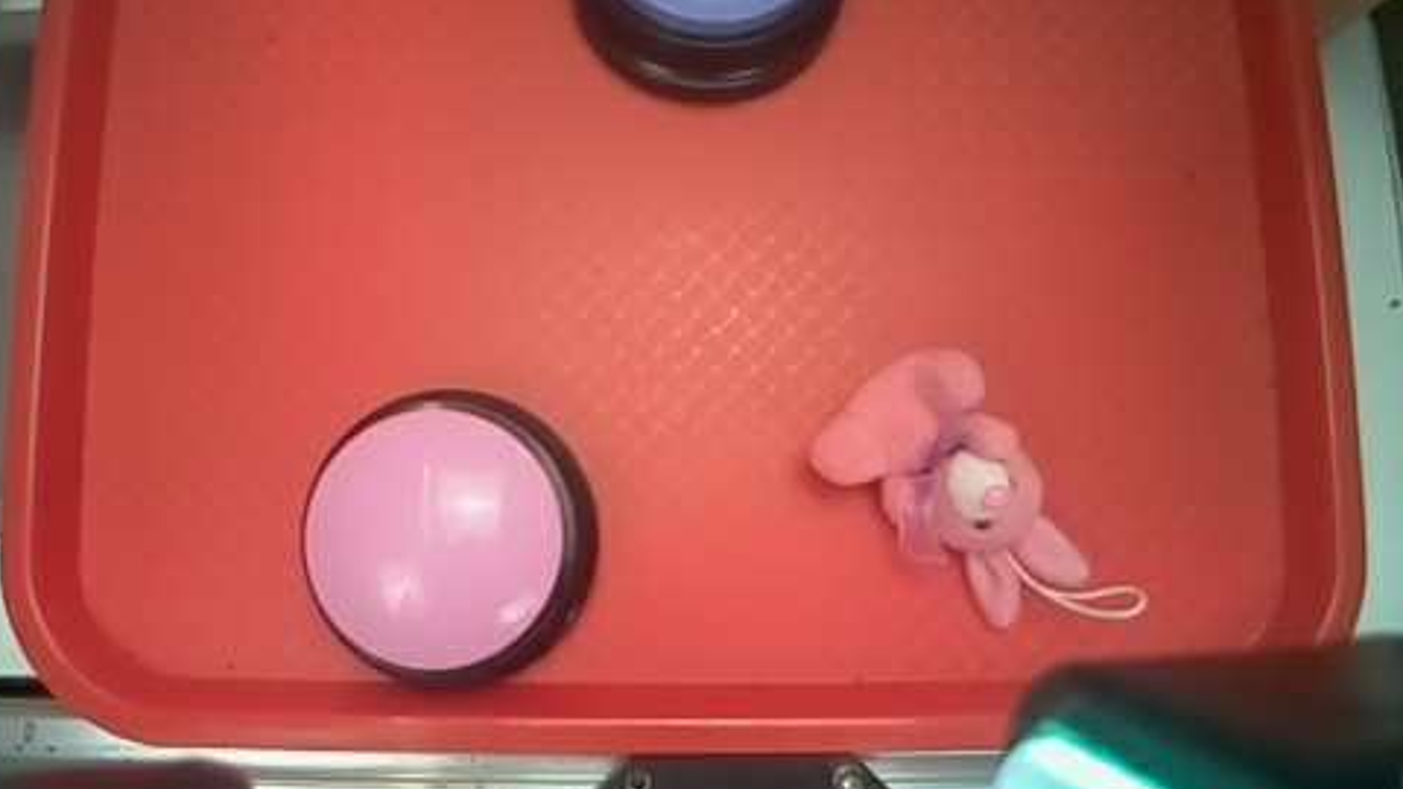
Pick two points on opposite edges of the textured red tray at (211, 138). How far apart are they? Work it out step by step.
Actual size ≈ 41.0 cm
Edges: (18, 274), (1340, 274)
Apparent size = 1340 - 18 = 1322 px
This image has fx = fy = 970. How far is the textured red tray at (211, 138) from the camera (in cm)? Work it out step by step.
Depth = focal length * actual size / apparent size = 970 * 41.0 / 1322 = 30.1 cm
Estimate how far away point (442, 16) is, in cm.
30.8
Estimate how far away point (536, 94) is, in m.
0.305
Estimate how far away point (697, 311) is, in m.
0.299
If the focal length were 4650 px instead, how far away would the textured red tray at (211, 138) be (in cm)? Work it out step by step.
Depth = focal length * actual size / apparent size = 4650 * 41.0 / 1322 = 144.2 cm
